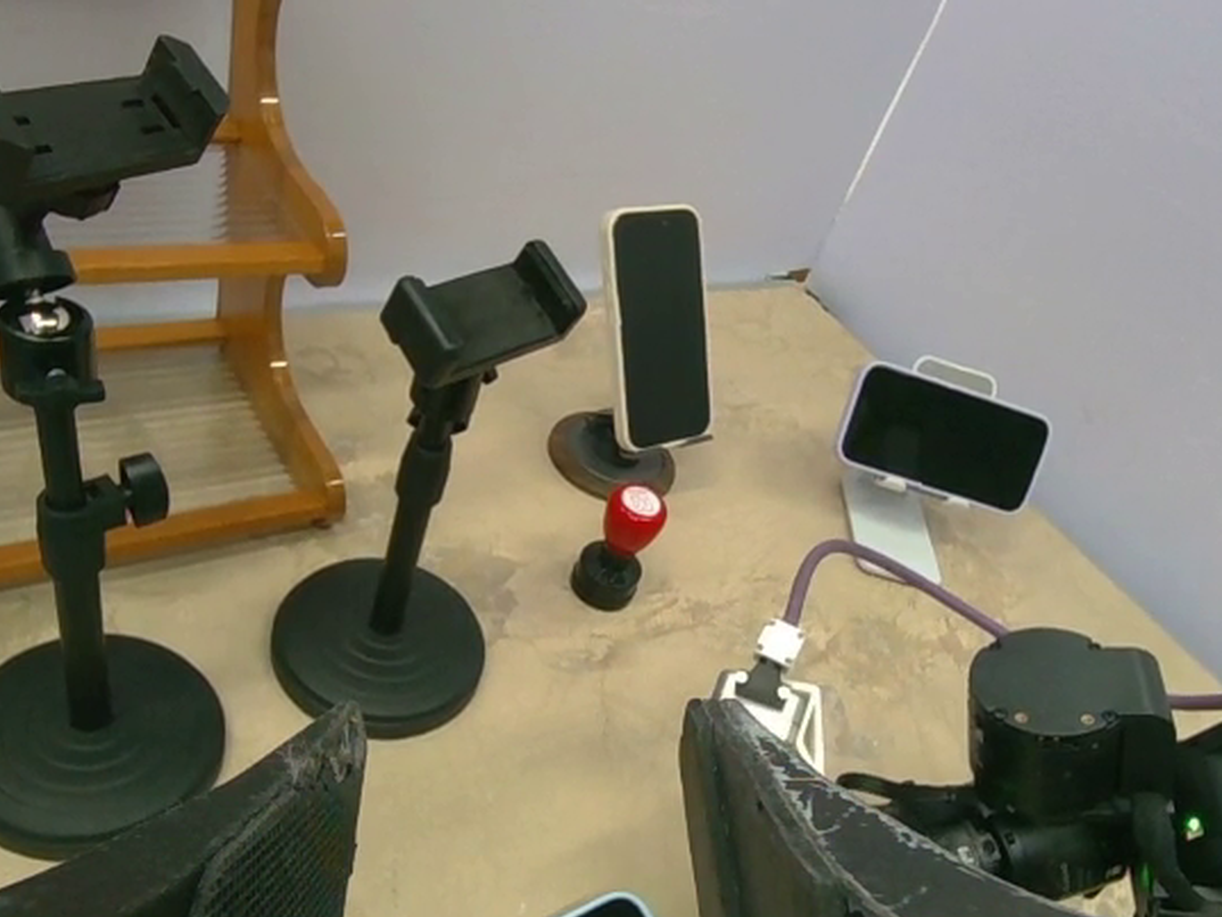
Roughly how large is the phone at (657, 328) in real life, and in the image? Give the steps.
Real size ≈ 14.9 cm
Endpoints: (649, 207), (665, 447)
Apparent size = √((665 − 649)² + (447 − 207)²) = 241 px
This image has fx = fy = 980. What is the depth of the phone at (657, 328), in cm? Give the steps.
Depth = focal length × real size ÷ apparent size = 980 × 14.9 ÷ 241 = 60.6 cm
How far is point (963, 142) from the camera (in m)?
0.887
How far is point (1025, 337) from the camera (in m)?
0.874
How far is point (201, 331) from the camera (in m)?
0.636
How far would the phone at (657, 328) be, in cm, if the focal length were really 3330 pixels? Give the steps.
Depth = focal length × real size ÷ apparent size = 3330 × 14.9 ÷ 241 = 205.9 cm
